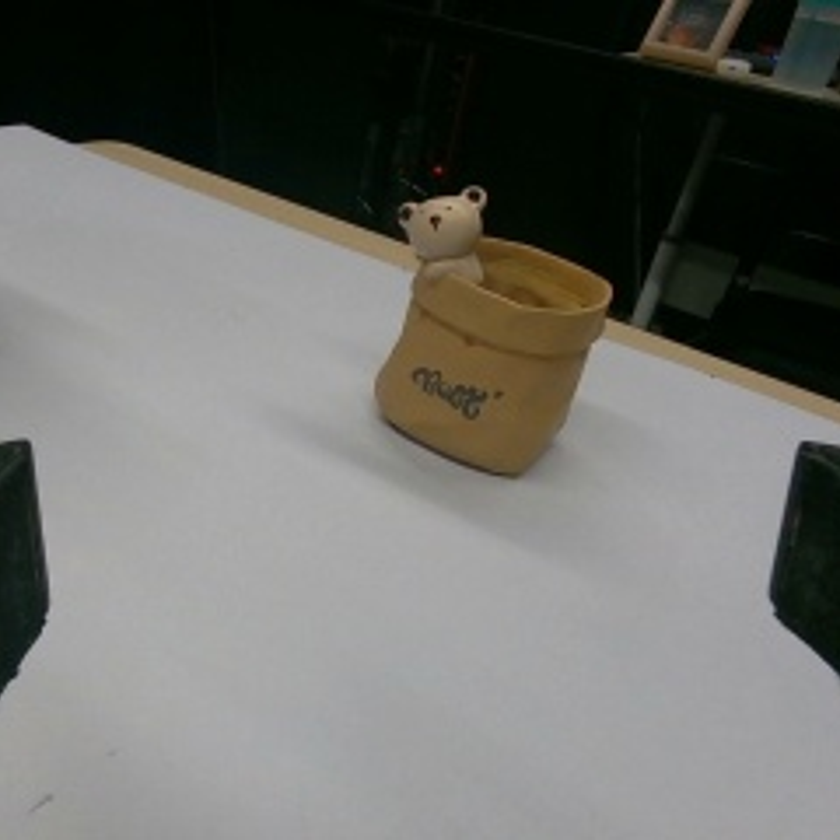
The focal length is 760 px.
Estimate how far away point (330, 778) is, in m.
0.195
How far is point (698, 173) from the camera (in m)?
1.479
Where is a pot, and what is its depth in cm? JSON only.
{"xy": [495, 376], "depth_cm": 29.4}
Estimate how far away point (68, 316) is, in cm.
38.5
